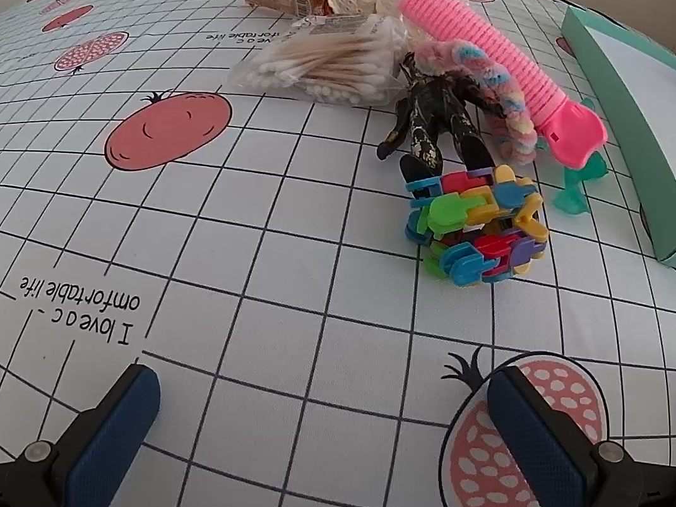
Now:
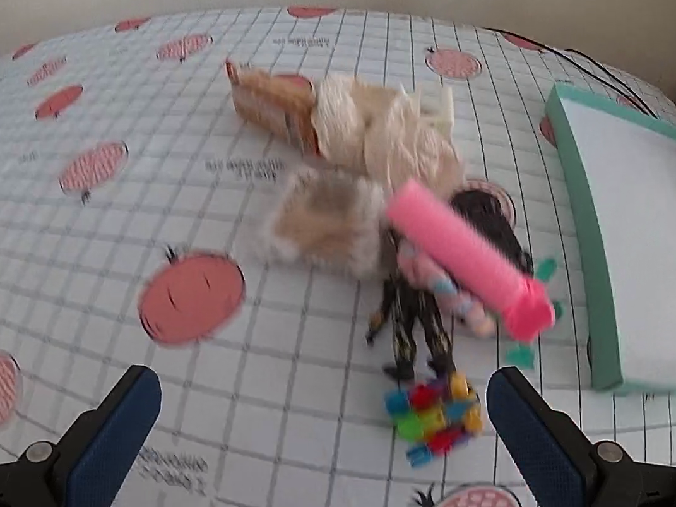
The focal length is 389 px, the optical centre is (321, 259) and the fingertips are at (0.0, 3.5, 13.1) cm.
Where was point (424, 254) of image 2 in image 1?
[447, 35]
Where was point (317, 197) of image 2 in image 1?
[323, 25]
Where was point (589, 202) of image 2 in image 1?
[622, 89]
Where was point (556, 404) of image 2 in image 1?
[620, 265]
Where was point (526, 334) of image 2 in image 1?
[575, 155]
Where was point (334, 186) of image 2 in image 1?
[343, 19]
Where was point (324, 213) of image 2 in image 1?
[329, 32]
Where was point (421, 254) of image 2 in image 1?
[444, 37]
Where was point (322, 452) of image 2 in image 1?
[312, 290]
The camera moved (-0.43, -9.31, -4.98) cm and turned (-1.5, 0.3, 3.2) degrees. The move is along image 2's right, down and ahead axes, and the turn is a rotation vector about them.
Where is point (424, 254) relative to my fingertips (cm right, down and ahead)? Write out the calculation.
Match in image 1: (447, 35)
Lens distortion: too large to triangulate
Depth ≈ 18.3 cm
Right of the camera ≈ 5.0 cm
Down from the camera ≈ -0.2 cm
Offset = (right, down, depth) - fingertips = (5.0, -0.2, 18.3) - (0.0, 3.5, 13.1) = (5.0, -3.7, 5.2) cm
Between the fingers? no
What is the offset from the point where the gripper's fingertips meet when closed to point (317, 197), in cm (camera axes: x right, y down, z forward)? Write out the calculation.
Match in image 1: (323, 25)
Lens distortion: too large to triangulate
Depth ≈ 22.9 cm
Right of the camera = (x - centre x) · depth / focal length = (317 - 321) · 22.9 / 389 = -0.2 cm
Down from the camera = (y - centre y) · depth / focal length = (197 - 259) · 22.9 / 389 = -3.6 cm
Offset = (right, down, depth) - fingertips = (-0.2, -3.6, 22.9) - (0.0, 3.5, 13.1) = (-0.2, -7.1, 9.8) cm
Between the fingers? no
